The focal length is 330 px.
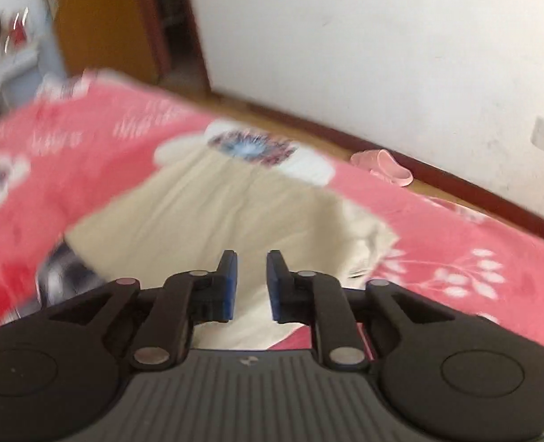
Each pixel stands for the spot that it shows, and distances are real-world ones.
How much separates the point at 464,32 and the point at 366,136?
54.5cm

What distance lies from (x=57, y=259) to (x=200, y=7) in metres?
1.549

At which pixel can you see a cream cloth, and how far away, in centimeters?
[226,214], 27.3 centimeters

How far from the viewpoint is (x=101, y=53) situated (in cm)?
164.1

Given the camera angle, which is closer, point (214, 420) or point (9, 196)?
point (214, 420)

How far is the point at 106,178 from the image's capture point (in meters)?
0.412

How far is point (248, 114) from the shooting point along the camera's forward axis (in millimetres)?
1580

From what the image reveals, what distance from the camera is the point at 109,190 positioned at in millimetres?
390

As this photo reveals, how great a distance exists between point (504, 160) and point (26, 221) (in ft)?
3.723

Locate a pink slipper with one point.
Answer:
(381,168)

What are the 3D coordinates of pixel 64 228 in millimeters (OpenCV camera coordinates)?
(-250, 14, 346)

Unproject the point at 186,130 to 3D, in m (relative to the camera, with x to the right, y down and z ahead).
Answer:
(-0.133, -0.139, 0.490)

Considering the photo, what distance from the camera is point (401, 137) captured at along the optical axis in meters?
1.042

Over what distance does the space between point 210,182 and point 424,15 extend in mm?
825

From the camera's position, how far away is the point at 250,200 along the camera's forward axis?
28.2 cm

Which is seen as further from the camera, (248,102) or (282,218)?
(248,102)

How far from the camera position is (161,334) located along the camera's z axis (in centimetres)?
6.5

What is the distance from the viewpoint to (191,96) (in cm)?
182.6

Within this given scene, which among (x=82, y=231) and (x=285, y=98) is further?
(x=285, y=98)
